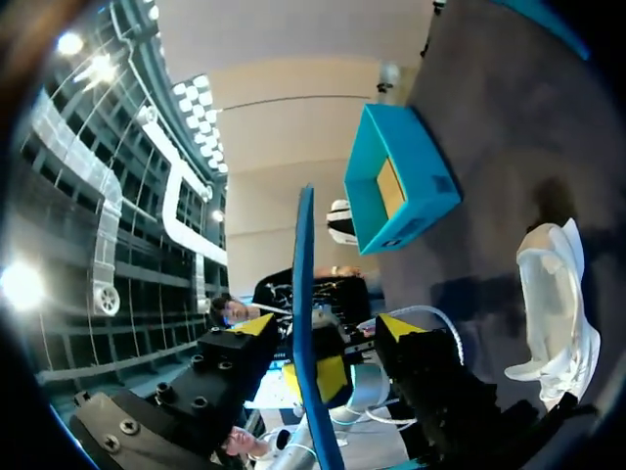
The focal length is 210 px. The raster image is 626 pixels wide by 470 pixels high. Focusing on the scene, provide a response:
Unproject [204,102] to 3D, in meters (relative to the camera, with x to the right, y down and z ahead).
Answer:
(-3.228, -3.661, 3.820)

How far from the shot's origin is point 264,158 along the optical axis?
2.13m

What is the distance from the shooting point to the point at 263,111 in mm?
1715

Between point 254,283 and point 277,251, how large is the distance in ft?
1.30

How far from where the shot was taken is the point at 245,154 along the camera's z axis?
2.02 meters

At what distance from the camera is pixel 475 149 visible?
0.29 metres

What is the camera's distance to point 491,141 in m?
0.24

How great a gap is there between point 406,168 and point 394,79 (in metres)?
2.06

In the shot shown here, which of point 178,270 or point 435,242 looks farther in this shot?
point 178,270

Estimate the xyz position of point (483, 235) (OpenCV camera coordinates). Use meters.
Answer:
(0.299, -0.010, 0.311)

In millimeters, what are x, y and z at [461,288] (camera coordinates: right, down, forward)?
(303, 107, 386)

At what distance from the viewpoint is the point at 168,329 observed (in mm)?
4202

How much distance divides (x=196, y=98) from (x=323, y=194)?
4897 mm

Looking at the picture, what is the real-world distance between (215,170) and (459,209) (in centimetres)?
683.4

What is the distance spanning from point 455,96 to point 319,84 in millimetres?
1868

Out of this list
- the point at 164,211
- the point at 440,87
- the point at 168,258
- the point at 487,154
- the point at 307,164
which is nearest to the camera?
the point at 487,154

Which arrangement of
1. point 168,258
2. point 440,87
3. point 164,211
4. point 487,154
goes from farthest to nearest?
point 168,258 > point 164,211 > point 440,87 > point 487,154

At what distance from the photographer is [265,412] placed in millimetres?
1711

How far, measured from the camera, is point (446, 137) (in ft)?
1.17

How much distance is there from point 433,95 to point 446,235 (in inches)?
13.37

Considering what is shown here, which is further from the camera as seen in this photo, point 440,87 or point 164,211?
point 164,211

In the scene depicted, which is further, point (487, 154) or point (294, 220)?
point (294, 220)

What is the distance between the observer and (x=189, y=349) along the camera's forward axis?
189.35 inches
